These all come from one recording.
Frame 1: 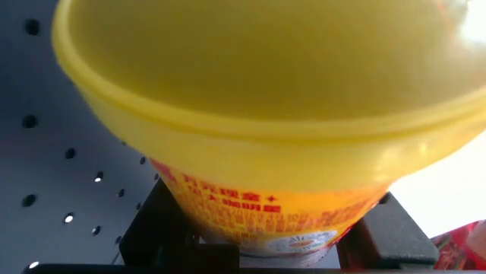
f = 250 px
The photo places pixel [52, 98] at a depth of 10.7 centimeters.
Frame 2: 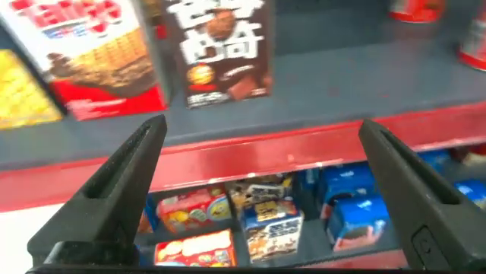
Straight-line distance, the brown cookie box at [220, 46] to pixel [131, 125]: 12.3 centimeters.
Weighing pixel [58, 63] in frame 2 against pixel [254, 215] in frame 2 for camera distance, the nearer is pixel [58, 63] in frame 2.
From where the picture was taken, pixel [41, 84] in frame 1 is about 10.1 centimeters away.
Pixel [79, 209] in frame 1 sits 13.7 centimeters from the camera.
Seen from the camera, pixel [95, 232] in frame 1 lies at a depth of 15.4 centimeters.
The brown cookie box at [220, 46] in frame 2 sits 22.2 centimeters from the camera.
